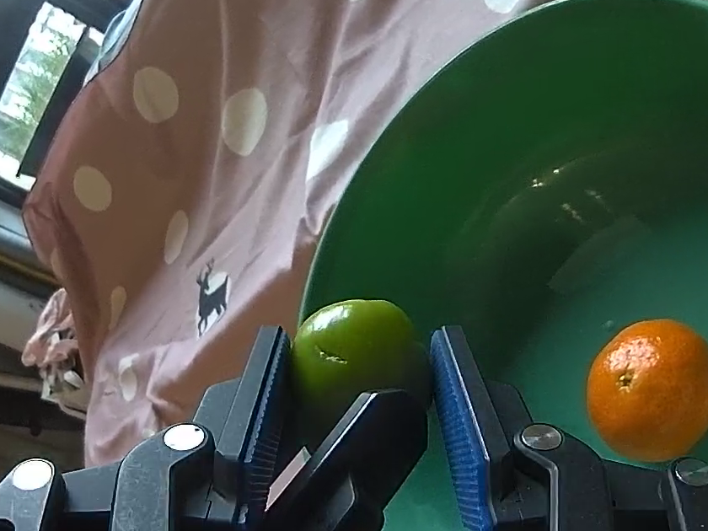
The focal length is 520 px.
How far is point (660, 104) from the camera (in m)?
0.167
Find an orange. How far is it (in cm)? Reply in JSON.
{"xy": [651, 387], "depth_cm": 12.6}
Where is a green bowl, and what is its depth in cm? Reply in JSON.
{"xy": [618, 158], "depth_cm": 19.5}
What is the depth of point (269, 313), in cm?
35.0
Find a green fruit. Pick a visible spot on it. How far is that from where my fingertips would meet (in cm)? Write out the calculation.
Where the fingertips would meet: pixel (365, 350), depth ≈ 12.9 cm
Green fruit: pixel (351, 349), depth ≈ 10.4 cm
Forward = object depth - fingertip depth = 10.4 - 12.9 = -2.5 cm
Right of the fingertips ≈ -0.3 cm
Down from the fingertips ≈ -0.7 cm
Total distance = √(forward² + right² + down²) = √((-2.5)² + (-0.3)² + (-0.7)²) = 2.6 cm
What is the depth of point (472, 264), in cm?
23.3
